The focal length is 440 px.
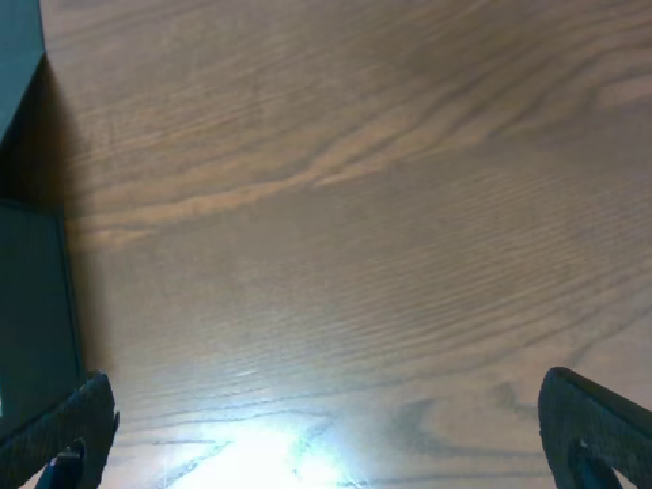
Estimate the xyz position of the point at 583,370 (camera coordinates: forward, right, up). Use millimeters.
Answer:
(313, 183, -89)

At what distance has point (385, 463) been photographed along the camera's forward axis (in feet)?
1.07

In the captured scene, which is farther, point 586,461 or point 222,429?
point 222,429

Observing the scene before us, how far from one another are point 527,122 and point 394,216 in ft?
0.41

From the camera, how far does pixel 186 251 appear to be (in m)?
0.37

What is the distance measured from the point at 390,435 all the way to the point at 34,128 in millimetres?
413

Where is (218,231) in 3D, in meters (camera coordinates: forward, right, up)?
(0.366, -0.090, 0.011)

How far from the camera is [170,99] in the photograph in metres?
0.39

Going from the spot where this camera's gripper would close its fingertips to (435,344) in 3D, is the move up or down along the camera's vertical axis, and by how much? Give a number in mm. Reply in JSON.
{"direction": "down", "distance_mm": 40}

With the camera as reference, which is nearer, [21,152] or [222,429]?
[222,429]

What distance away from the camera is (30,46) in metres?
0.41

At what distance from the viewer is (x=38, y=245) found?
13.91 inches

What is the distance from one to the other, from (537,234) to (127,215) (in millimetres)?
335

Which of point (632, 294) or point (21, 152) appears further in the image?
point (21, 152)

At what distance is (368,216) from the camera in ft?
1.14

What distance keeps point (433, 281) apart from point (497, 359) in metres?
0.07

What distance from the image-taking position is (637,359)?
30.9cm

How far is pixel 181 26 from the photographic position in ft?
1.29

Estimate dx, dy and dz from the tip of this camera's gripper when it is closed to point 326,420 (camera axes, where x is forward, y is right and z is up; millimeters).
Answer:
(241, 2, -99)

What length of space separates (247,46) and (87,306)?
0.867ft

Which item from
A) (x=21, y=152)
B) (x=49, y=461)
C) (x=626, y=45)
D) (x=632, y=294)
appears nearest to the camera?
(x=49, y=461)

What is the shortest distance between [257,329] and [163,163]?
0.542 ft

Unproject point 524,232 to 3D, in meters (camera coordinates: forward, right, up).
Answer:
(0.330, 0.148, 0.009)

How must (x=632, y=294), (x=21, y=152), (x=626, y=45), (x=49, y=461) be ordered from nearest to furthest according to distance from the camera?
(x=49, y=461), (x=632, y=294), (x=626, y=45), (x=21, y=152)

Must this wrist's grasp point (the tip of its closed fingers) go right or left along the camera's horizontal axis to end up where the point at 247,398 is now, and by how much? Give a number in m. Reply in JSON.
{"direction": "left", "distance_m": 0.060}

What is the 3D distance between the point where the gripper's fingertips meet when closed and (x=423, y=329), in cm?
25.1

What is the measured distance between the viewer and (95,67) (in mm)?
402
